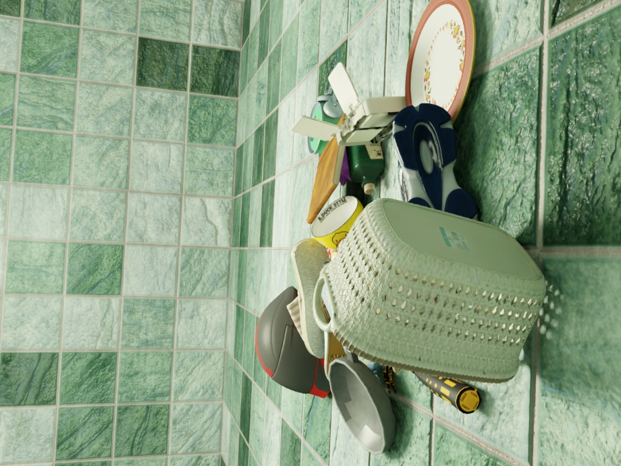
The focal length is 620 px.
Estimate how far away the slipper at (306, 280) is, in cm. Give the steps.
Edge pixels: (311, 238), (311, 354)
Real span parallel to the image plane ≈ 24.7 cm
Span in pixels = 354 - 238 = 116 px
Depth = focal length × real span / span in pixels = 620 × 24.7 / 116 = 132.0 cm
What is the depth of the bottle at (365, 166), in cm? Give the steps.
Edge pixels: (369, 143), (369, 195)
Real span parallel to the image plane ≈ 10.0 cm
Span in pixels = 195 - 143 = 52 px
Depth = focal length × real span / span in pixels = 620 × 10.0 / 52 = 119.2 cm
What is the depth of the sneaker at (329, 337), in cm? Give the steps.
Edge pixels: (325, 282), (357, 361)
Real span parallel to the image plane ≈ 17.6 cm
Span in pixels = √((357 - 325)² + (361 - 282)²) = 85 px
Depth = focal length × real span / span in pixels = 620 × 17.6 / 85 = 128.4 cm
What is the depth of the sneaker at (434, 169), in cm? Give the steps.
Edge pixels: (422, 103), (456, 215)
Real span parallel to the image plane ≈ 16.9 cm
Span in pixels = √((456 - 422)² + (215 - 103)²) = 117 px
Depth = focal length × real span / span in pixels = 620 × 16.9 / 117 = 89.6 cm
